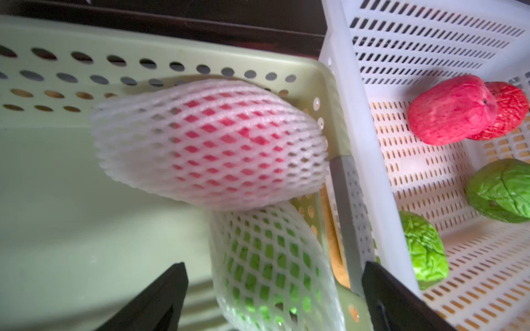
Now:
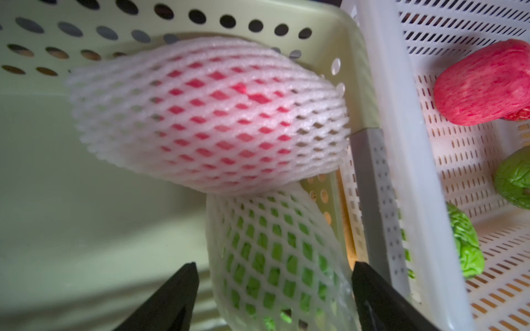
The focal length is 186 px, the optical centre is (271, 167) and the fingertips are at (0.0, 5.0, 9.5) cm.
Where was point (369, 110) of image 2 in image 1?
[342, 141]
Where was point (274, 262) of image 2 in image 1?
[268, 259]
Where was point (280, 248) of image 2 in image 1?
[272, 248]
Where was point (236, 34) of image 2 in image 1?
[236, 79]
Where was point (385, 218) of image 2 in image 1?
[358, 230]
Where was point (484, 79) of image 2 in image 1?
[446, 107]
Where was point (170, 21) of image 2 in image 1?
[182, 72]
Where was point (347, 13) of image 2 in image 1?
[323, 64]
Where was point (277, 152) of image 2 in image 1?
[272, 171]
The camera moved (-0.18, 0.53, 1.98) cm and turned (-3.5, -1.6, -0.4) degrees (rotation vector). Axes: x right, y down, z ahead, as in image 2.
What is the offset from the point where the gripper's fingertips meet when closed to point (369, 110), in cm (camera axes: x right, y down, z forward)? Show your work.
In image 1: (342, 141)
Lens distortion: small
With the camera's turn undone = (342, 141) rotated by (3.5, 1.6, 0.4) degrees = (349, 129)
Shift in x = 349 − 369 = -20 px
Pixels from centre = 349 − 271 = 78 px
Depth = (focal length × move right − pixels from centre × move ahead) ÷ shift = (186 × (-0.18) − 78 × 1.98) ÷ (-20) = (-33.48 − 154.44) ÷ (-20) = -187.92 ÷ (-20) = 9.4 cm
Right of the camera ≈ 4.9 cm
Down from the camera ≈ -2.7 cm
Offset = (right, down, depth) − fingertips = (4.9, -2.7, 9.4) − (0.0, 5.0, 9.5) = (4.9, -7.7, -0.1) cm
Between the fingers? no
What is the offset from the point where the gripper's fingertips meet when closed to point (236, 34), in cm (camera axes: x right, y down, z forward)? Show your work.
In image 1: (236, 79)
Lens distortion: small
With the camera's turn undone = (236, 79) rotated by (3.5, 1.6, 0.4) degrees = (241, 65)
Shift in y = 65 − 34 = 31 px
Pixels from centre = 65 − 167 = -102 px
Depth = (focal length × move down − pixels from centre × move ahead) ÷ shift = (186 × 0.53 − (-102) × 1.98) ÷ 31 = (98.58 − (-201.96)) ÷ 31 = 300.54 ÷ 31 = 9.7 cm
Right of the camera ≈ -1.8 cm
Down from the camera ≈ -6.5 cm
Offset = (right, down, depth) − fingertips = (-1.8, -6.5, 9.7) − (0.0, 5.0, 9.5) = (-1.8, -11.5, 0.2) cm
Between the fingers? no
